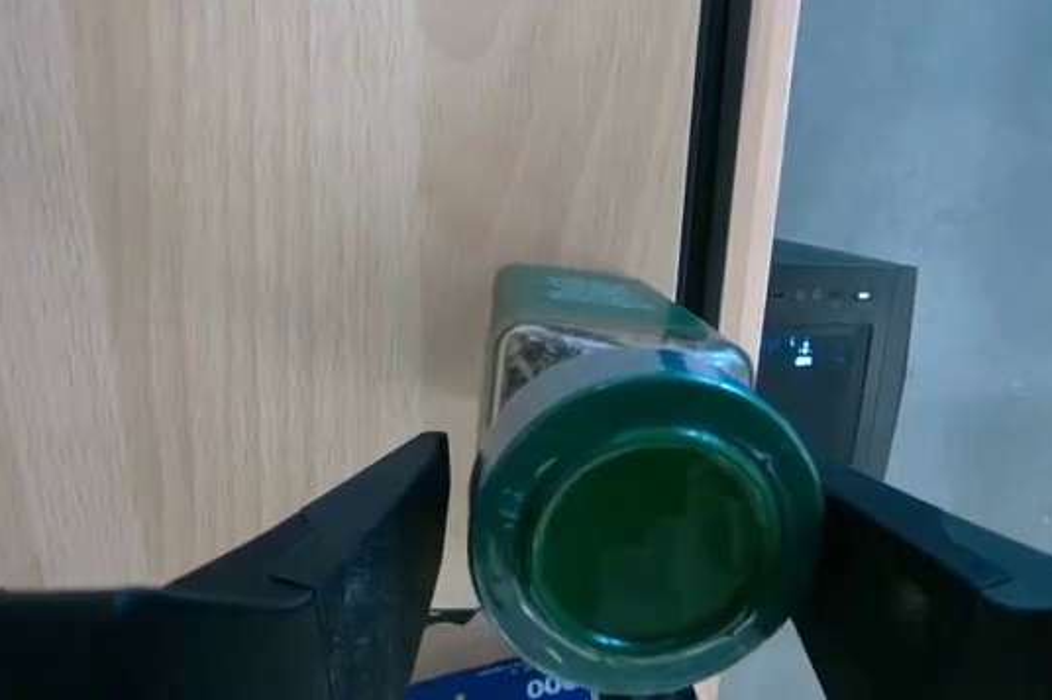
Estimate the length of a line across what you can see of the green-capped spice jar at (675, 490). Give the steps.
Real span: about 4.2 cm
Opposite edges: (479, 470), (821, 506)
Span in pixels = sqrt((821 - 479)^2 + (506 - 470)^2) = 344 px
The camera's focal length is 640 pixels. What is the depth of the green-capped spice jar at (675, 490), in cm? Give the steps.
Depth = focal length * real span / span in pixels = 640 * 4.2 / 344 = 7.8 cm
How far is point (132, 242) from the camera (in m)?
0.164
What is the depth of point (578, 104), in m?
0.162
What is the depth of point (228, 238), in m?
0.165
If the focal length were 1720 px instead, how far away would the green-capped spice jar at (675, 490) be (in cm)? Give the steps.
Depth = focal length * real span / span in pixels = 1720 * 4.2 / 344 = 21.0 cm
